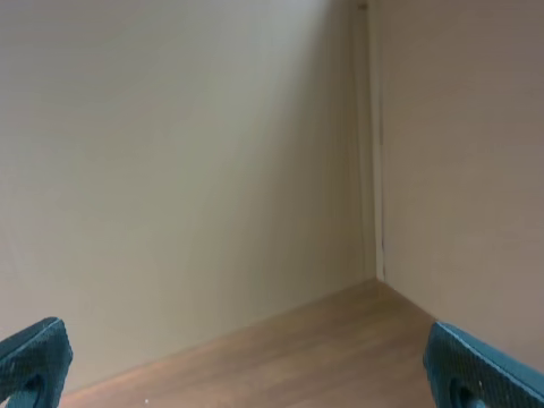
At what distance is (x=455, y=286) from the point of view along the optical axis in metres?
0.724

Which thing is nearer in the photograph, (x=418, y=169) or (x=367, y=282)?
(x=418, y=169)

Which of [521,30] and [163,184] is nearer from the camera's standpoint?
[521,30]

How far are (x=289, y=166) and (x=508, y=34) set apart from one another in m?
0.410

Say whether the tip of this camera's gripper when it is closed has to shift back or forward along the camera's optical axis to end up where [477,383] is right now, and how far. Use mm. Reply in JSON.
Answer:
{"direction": "back", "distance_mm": 17}

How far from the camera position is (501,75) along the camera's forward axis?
20.56 inches

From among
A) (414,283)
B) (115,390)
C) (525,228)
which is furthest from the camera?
(414,283)

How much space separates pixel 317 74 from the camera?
2.380 ft

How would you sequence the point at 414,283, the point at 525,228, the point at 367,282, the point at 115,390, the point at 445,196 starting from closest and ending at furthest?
1. the point at 525,228
2. the point at 445,196
3. the point at 115,390
4. the point at 414,283
5. the point at 367,282

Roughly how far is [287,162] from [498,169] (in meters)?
0.364

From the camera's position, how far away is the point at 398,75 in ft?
2.269

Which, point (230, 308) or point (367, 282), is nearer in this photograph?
point (230, 308)

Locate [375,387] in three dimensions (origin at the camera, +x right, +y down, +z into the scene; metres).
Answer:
(0.181, 0.323, 0.659)

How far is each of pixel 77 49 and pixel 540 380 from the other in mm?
661

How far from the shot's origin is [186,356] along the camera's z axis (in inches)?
31.34

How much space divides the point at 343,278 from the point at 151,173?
53.6 cm

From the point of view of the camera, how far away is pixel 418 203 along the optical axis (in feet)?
2.453

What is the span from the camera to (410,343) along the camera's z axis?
742mm

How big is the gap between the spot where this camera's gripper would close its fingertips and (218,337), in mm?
803

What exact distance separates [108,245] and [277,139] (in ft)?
1.265

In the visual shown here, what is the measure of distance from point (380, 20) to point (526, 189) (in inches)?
15.23

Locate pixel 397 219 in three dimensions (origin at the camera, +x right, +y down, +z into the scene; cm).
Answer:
(27.1, 3.3, 82.1)

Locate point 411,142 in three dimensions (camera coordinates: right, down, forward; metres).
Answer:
(0.263, -0.117, 0.713)

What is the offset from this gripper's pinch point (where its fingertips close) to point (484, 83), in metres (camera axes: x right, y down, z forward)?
(0.311, -0.208, 0.452)

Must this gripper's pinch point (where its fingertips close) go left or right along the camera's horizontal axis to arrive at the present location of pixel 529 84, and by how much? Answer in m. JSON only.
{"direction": "right", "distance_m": 0.338}

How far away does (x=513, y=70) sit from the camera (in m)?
0.506

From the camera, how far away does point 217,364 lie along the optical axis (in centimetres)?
76.2
